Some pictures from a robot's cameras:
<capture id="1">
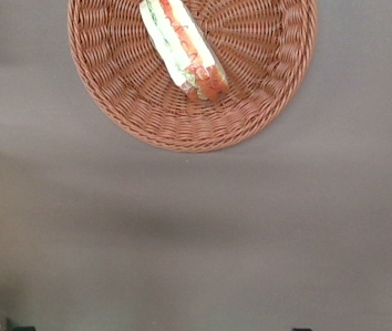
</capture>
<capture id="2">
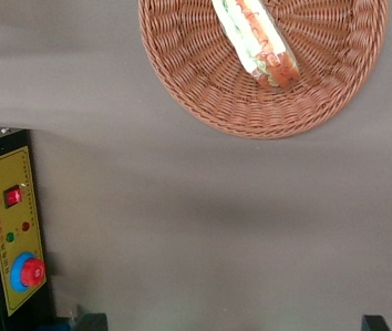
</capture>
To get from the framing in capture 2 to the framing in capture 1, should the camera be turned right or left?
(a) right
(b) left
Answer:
(a) right
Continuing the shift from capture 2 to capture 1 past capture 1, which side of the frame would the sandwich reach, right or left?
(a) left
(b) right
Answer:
(a) left
